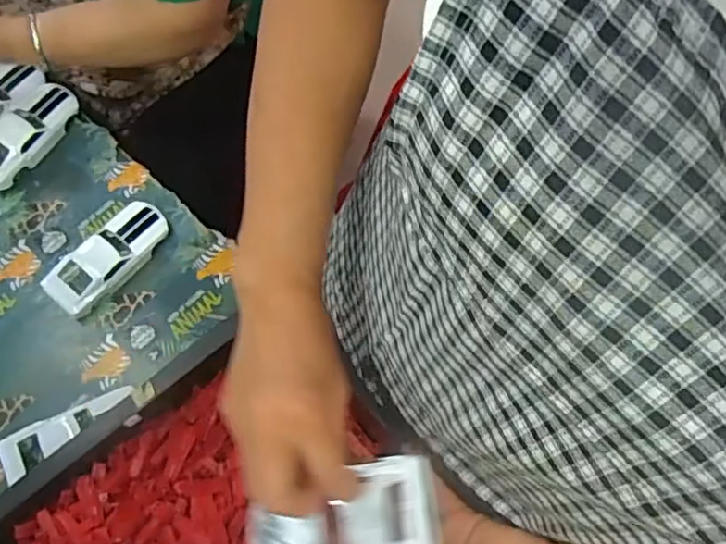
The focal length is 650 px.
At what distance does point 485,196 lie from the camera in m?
0.196

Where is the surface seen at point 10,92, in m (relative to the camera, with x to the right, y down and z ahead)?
(-0.375, -0.192, 0.668)

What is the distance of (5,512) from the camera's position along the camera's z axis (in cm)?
46.1

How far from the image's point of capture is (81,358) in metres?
0.597

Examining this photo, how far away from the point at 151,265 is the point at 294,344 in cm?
32.9

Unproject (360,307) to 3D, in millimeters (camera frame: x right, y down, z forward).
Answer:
(-2, 24, 430)

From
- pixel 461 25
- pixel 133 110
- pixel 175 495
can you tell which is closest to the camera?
pixel 461 25

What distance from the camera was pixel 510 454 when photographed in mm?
294

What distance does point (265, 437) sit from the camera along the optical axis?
34.6cm

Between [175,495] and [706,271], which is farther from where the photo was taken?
[175,495]

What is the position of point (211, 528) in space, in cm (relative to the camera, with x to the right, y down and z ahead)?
(-12.2, 20.8, 51.7)

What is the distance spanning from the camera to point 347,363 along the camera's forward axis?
51.1 cm

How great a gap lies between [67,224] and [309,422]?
0.420m

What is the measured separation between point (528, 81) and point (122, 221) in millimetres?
535

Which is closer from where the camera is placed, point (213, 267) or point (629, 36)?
point (629, 36)

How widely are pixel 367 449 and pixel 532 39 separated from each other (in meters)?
0.463

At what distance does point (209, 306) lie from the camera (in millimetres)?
630

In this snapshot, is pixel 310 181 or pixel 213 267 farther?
pixel 213 267

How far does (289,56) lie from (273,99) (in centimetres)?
2.6

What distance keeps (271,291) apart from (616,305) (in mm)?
229

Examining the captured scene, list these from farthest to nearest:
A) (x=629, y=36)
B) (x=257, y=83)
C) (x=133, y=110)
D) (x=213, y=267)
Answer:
(x=133, y=110) → (x=213, y=267) → (x=257, y=83) → (x=629, y=36)

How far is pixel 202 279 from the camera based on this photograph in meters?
0.638

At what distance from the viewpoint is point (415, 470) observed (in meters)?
0.365
